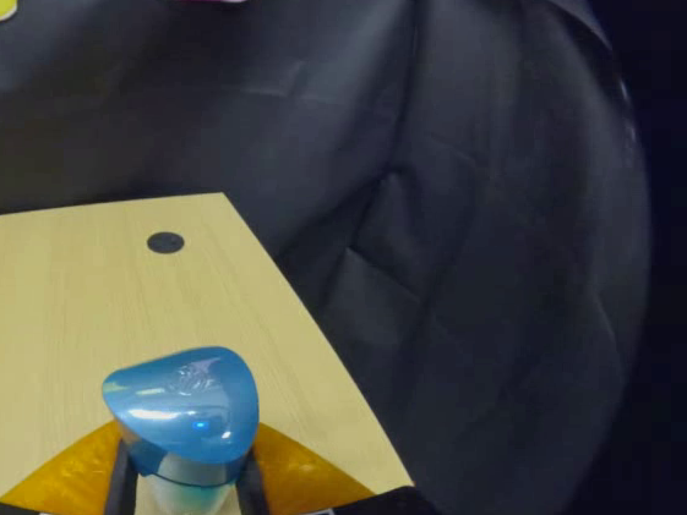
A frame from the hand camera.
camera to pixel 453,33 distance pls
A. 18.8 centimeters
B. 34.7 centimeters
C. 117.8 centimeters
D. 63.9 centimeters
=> D.
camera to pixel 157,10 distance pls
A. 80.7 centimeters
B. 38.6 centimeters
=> B.
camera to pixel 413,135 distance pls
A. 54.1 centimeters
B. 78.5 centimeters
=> B.
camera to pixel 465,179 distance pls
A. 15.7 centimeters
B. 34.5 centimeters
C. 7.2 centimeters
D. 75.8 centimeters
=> D.
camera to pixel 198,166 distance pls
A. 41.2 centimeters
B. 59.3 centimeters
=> B.
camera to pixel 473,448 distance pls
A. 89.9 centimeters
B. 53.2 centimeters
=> A.
